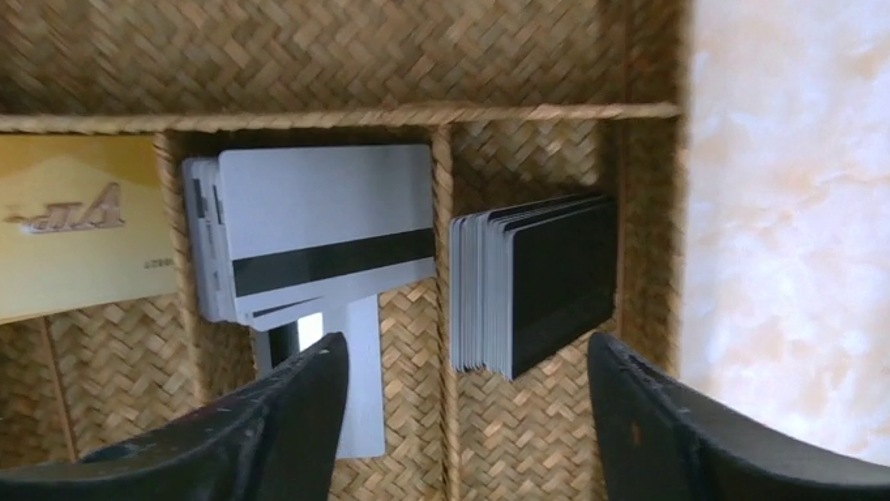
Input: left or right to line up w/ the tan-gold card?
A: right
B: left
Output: B
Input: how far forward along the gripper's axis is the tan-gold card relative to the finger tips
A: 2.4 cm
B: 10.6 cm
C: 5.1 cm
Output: C
